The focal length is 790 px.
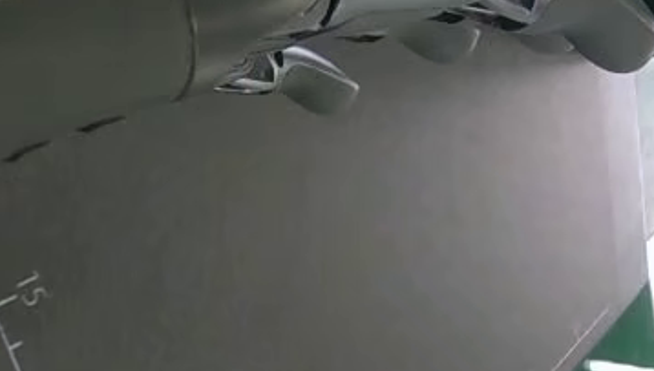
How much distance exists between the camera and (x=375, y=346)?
0.280 m

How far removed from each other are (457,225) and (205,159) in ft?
0.430

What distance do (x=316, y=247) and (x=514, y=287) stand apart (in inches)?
5.22

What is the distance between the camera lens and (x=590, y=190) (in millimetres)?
403

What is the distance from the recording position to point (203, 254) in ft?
0.718

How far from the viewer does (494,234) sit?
33.6cm

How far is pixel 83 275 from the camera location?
0.633ft

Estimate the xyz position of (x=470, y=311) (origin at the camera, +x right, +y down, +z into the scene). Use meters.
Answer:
(0.061, 0.053, 0.324)

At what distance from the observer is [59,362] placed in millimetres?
189

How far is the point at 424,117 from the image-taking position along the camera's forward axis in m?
0.297

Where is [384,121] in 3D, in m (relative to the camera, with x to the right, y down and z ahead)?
(0.021, -0.022, 0.279)

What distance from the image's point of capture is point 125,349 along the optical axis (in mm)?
203

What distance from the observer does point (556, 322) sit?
1.251 feet

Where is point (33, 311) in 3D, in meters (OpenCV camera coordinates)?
(-0.064, 0.028, 0.184)
